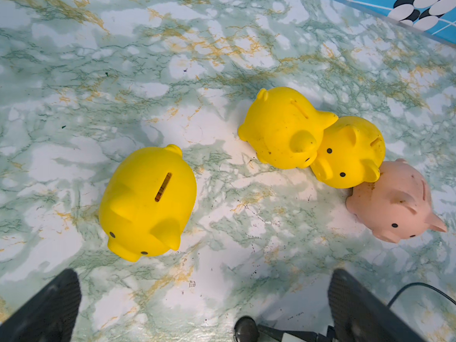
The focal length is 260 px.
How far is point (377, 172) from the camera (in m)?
0.350
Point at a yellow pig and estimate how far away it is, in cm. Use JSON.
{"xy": [349, 158], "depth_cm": 36.6}
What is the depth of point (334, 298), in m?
0.090
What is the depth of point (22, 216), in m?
0.303
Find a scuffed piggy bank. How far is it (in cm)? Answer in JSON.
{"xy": [283, 126], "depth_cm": 33.9}
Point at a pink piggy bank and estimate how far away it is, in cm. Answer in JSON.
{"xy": [388, 203], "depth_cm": 38.0}
